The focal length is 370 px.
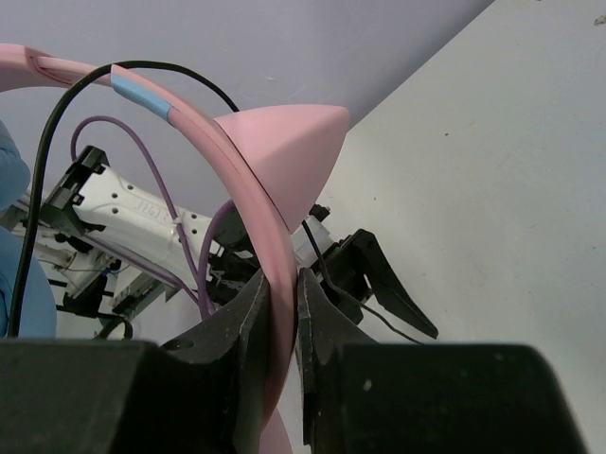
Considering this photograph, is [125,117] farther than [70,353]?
Yes

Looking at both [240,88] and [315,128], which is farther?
[240,88]

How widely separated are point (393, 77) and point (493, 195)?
448 mm

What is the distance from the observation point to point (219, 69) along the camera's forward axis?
2.464 ft

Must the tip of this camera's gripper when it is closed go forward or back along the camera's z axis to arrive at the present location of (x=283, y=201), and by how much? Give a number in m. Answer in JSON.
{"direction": "back", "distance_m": 0.018}

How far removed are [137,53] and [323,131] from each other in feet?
2.353

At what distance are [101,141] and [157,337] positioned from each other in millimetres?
466

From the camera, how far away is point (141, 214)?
1.486 feet

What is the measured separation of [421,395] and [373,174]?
2.345 ft

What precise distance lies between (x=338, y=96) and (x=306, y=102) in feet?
0.250

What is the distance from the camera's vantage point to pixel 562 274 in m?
0.410

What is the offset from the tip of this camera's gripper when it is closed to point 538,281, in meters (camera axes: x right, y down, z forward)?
(0.277, 0.040, 0.274)

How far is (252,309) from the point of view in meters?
0.098

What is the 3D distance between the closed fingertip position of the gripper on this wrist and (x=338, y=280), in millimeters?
236

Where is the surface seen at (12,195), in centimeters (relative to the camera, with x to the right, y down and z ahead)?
(-12.7, -1.6, 16.0)

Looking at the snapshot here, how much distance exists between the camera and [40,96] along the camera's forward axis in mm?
696

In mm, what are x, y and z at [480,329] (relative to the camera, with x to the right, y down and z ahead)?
(210, 115, 437)

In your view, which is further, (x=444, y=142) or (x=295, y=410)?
(x=444, y=142)

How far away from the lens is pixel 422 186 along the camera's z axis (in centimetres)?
62.1

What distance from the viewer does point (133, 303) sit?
1016mm

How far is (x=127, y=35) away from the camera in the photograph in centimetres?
67.6

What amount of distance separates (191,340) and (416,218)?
1.831 ft

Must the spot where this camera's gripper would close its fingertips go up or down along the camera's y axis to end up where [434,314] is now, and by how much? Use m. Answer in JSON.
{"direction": "down", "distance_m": 0.091}

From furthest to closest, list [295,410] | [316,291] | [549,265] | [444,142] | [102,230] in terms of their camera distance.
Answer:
[444,142] > [295,410] > [102,230] > [549,265] > [316,291]

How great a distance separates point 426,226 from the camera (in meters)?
0.572

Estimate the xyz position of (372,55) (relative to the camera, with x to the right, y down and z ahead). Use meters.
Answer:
(0.151, -0.388, 0.805)

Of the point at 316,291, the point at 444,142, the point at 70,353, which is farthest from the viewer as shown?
the point at 444,142
